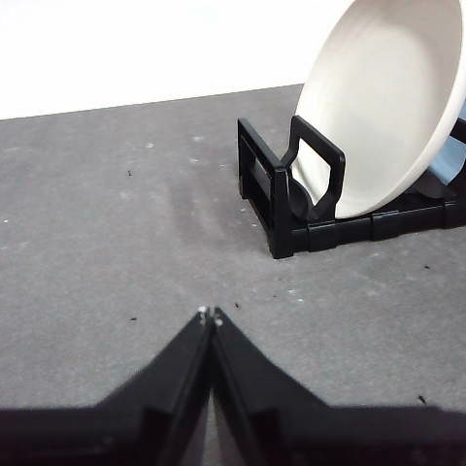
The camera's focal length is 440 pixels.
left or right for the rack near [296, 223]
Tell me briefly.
To line up with the rack near [296, 223], the gripper must shift right.

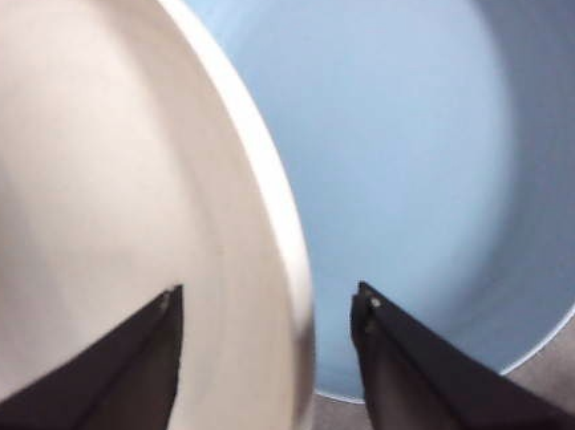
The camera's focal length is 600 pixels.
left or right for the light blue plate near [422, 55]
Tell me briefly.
To line up with the light blue plate near [422, 55], the gripper must shift right.

